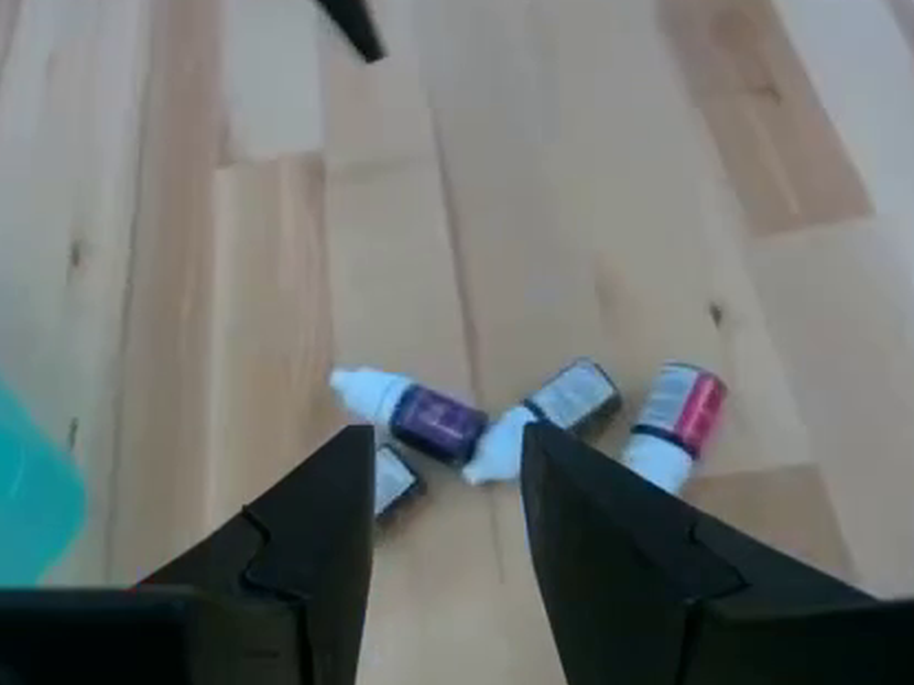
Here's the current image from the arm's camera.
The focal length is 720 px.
The purple-labelled bottle is how far from the camera (cm)?

Looks like 20.6 cm.

Looking at the picture, what's the actual width of the purple-labelled bottle (cm)?

1.6 cm or so.

